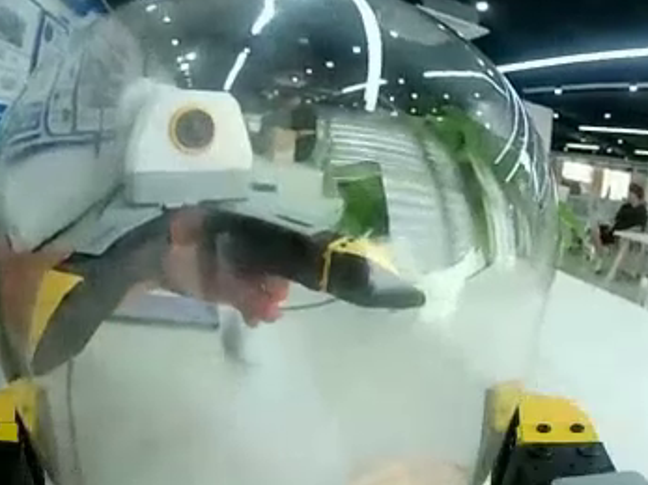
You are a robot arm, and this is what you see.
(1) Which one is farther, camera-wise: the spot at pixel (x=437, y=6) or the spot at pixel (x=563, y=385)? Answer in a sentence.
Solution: For the spot at pixel (x=437, y=6) versus the spot at pixel (x=563, y=385), the deeper object is the spot at pixel (x=437, y=6).
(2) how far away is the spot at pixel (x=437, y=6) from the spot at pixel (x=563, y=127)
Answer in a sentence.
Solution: Measured in 3D, the distance from the spot at pixel (x=563, y=127) to the spot at pixel (x=437, y=6) is 10.8ft.
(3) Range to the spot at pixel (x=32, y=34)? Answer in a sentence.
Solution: The distance from the camera to the spot at pixel (x=32, y=34) is 6.1ft.
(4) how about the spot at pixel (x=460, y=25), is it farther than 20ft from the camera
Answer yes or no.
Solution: No
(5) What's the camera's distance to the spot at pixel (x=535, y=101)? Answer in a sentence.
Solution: From the viewpoint of this photo, the spot at pixel (x=535, y=101) is 16.0ft away.
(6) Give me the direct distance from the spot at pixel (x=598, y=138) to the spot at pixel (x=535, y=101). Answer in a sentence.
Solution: A straight line from the spot at pixel (x=598, y=138) to the spot at pixel (x=535, y=101) would be 4.3ft long.
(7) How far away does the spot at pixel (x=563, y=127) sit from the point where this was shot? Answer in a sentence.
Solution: The estimated depth of the spot at pixel (x=563, y=127) from the camera is 16.6ft.
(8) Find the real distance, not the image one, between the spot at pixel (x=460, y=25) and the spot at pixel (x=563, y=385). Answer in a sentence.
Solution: The segment joining the spot at pixel (x=460, y=25) and the spot at pixel (x=563, y=385) has a length of 12.5ft.
